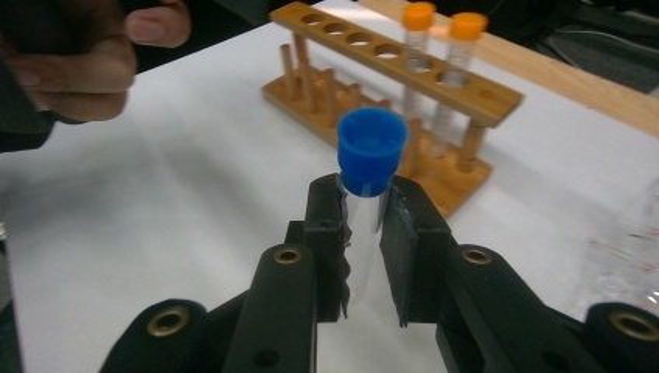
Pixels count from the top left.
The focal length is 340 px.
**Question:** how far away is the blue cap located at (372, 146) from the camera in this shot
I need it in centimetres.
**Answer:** Somewhere near 6.8 centimetres.

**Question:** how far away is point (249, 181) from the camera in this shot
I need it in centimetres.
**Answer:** Somewhere near 30.5 centimetres.

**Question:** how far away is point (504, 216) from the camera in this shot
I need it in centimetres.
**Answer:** Somewhere near 26.4 centimetres.

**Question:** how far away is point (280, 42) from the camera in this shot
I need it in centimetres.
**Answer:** Somewhere near 46.4 centimetres.

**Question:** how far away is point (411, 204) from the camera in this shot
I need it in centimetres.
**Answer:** Somewhere near 8.6 centimetres.

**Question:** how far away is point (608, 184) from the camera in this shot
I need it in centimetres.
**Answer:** Somewhere near 27.7 centimetres.

